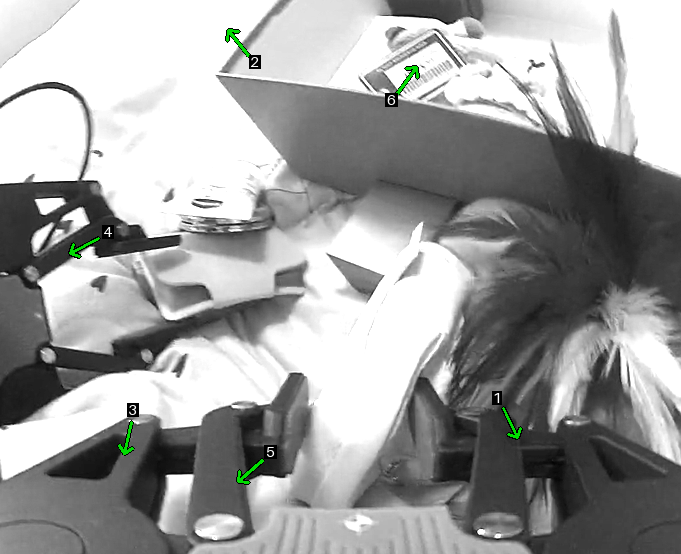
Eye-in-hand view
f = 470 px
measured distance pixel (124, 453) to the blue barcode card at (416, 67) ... 0.262 m
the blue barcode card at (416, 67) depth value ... 0.267 m
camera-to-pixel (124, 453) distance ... 0.076 m
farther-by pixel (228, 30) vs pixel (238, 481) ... 0.354 m
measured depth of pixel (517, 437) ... 0.090 m
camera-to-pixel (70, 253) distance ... 0.214 m
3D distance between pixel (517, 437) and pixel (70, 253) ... 0.218 m
